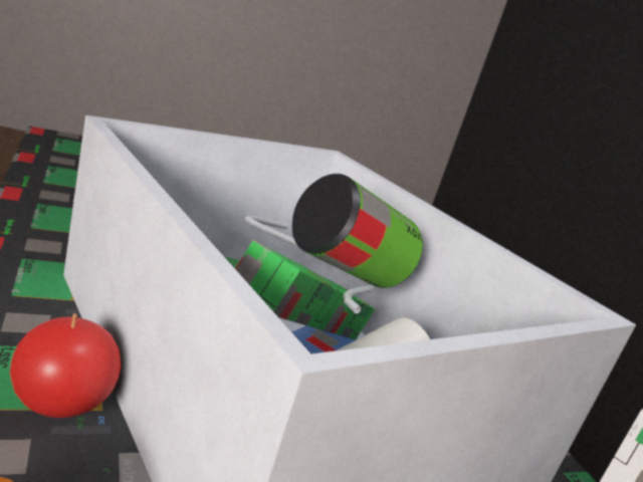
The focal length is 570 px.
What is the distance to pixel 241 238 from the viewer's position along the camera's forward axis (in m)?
0.681

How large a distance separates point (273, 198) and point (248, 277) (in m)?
0.273

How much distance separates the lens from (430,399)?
1.027 ft

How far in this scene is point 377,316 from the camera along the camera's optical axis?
634 millimetres

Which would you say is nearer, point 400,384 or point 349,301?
point 400,384

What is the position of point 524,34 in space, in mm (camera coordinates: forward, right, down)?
(1169, 414, -421)

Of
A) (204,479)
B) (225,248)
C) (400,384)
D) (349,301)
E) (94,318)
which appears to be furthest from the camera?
(225,248)

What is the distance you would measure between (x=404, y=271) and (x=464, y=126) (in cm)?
87.9

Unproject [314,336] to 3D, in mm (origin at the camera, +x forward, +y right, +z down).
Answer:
(565, -6, 94)

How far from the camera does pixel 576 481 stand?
0.515m

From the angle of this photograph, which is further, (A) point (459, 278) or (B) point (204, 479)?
(A) point (459, 278)

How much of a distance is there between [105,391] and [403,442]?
21.7 cm

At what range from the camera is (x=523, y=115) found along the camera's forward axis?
114.2 centimetres

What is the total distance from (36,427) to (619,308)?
2.711ft

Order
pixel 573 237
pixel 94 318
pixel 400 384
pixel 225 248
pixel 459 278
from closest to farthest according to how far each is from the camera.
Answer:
1. pixel 400 384
2. pixel 94 318
3. pixel 459 278
4. pixel 225 248
5. pixel 573 237

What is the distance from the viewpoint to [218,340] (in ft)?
1.017

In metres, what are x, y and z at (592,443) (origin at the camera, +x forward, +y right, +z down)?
(0.908, 0.428, 0.320)

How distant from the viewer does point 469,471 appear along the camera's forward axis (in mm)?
382

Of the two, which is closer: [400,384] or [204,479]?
[400,384]

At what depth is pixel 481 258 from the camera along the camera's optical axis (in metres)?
0.523

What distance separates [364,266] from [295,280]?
0.109 m

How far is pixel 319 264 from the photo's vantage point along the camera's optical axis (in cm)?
72.1

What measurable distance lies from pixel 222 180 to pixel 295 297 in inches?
9.99
